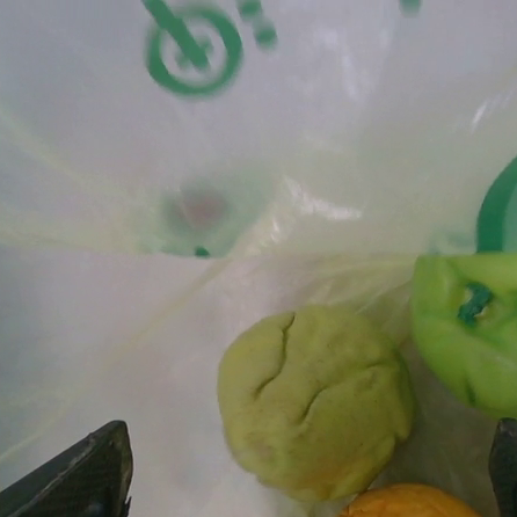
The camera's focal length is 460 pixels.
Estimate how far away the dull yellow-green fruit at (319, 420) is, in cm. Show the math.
Physical size: about 6.0 cm
Endpoints: (294, 310), (338, 497)
Apparent size = sqrt((338 - 294)^2 + (497 - 310)^2) = 192 px
Distance from the camera = focal length * physical size / apparent size = 460 * 6.0 / 192 = 14.4 cm
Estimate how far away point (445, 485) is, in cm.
16.4
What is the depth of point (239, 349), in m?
0.16
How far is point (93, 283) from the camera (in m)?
0.30
